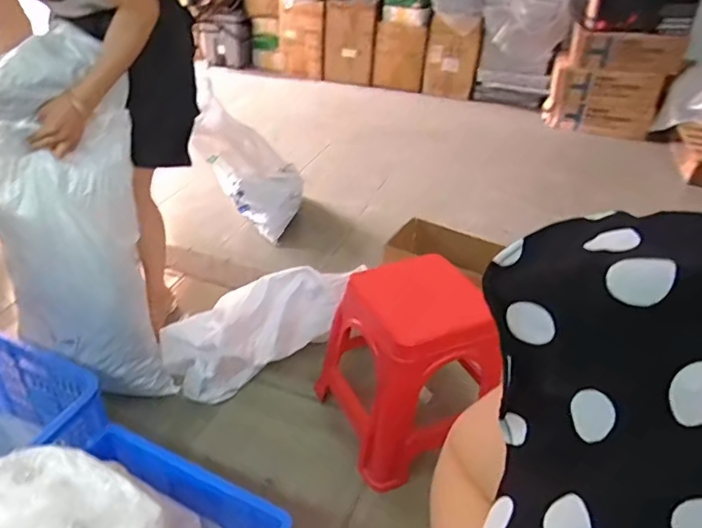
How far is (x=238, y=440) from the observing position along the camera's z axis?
124.5 cm

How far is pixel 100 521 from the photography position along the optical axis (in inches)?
25.74

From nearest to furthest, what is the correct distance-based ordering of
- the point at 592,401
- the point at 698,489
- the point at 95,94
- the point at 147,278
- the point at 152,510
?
the point at 698,489 < the point at 592,401 < the point at 152,510 < the point at 95,94 < the point at 147,278

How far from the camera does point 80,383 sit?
38.68 inches

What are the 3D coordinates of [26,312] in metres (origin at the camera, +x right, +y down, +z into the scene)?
(-0.738, 0.110, 1.157)

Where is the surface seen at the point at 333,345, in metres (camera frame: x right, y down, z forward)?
(-0.042, 0.189, 1.218)

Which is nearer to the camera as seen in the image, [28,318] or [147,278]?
[28,318]

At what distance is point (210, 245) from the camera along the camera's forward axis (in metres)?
2.21

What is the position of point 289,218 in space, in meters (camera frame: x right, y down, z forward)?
(-0.238, -0.174, 2.016)

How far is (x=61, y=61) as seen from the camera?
3.047 feet

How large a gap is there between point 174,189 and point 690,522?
207.5cm

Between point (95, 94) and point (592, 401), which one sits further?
point (95, 94)

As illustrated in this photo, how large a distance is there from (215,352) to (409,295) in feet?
1.54

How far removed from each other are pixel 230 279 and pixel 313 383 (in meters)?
0.64

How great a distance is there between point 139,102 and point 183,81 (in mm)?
132

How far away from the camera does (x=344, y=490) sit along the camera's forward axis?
1.21m

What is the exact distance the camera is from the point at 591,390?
0.20 metres

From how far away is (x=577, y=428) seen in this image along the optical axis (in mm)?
206

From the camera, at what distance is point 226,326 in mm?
1264

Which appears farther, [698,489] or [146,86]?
[146,86]

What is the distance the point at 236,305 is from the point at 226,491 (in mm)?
489

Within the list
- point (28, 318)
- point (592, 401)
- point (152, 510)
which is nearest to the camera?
point (592, 401)

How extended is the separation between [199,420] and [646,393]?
122.3cm
